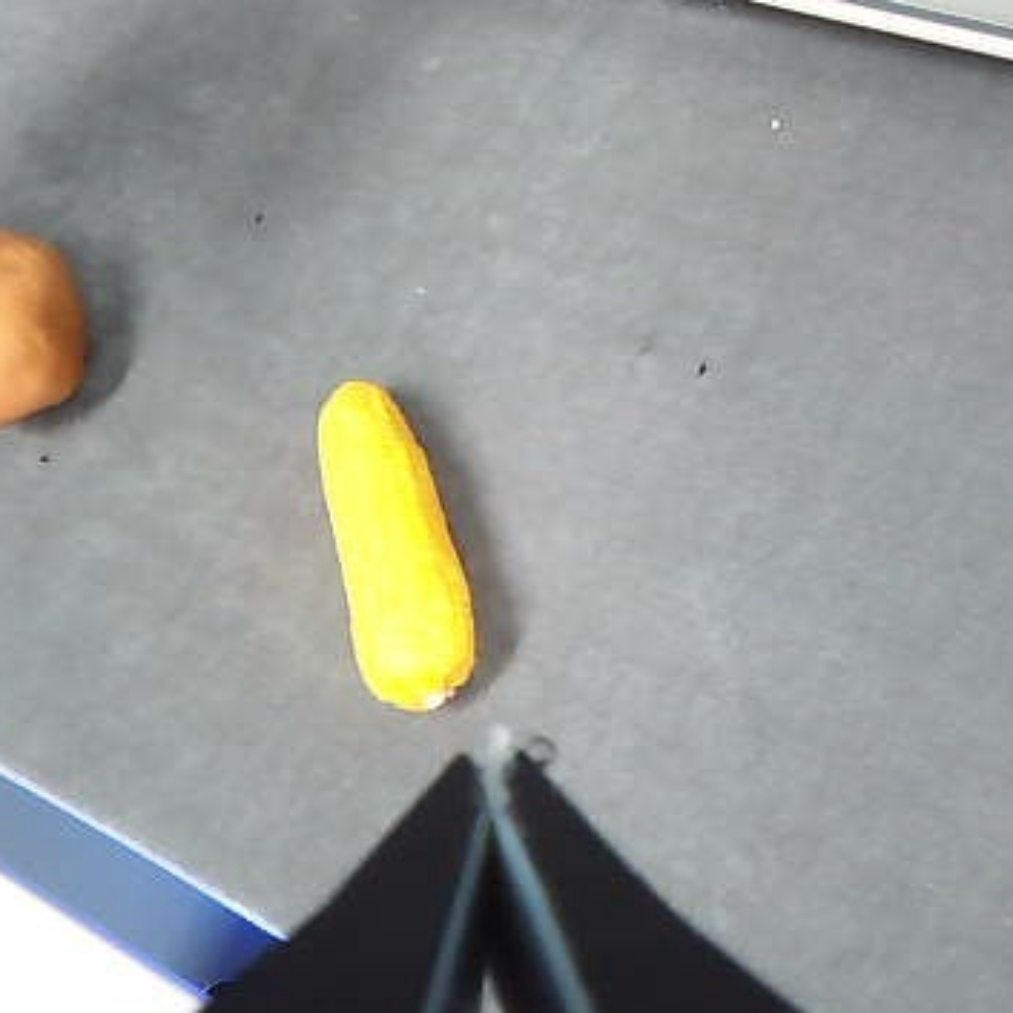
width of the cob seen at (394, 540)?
About 4.4 cm.

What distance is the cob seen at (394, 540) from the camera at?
About 45.9 cm.

